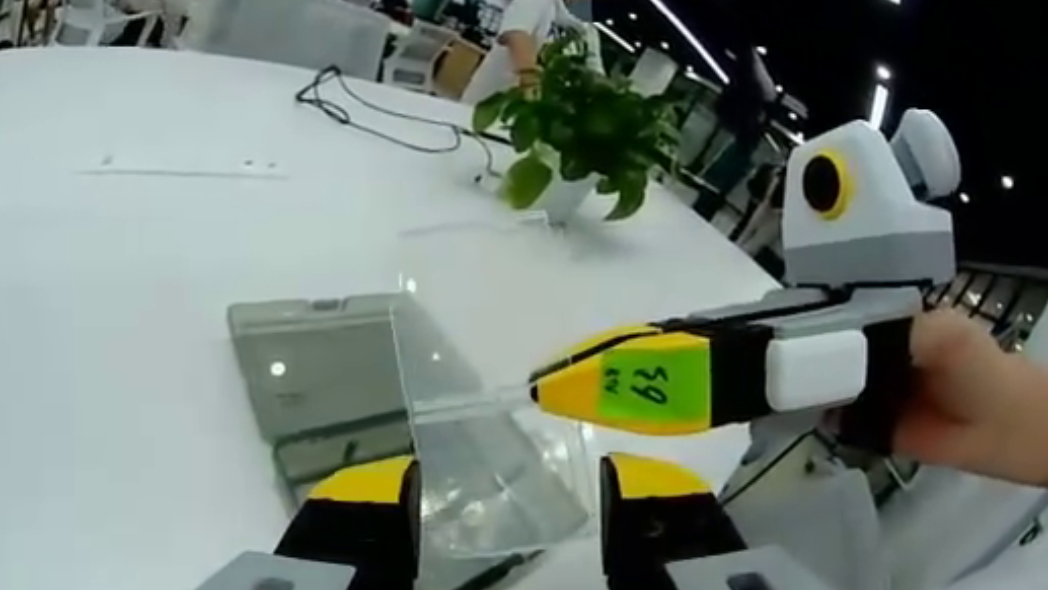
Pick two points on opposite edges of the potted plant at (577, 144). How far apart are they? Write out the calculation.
Real span ≈ 28.7 cm
Edge pixels: (503, 92), (646, 193)
Apparent span = √((646 - 503)² + (193 - 92)²) = 175 px
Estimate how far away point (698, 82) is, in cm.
471.9
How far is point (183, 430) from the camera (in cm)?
19.3
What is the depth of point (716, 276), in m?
1.039
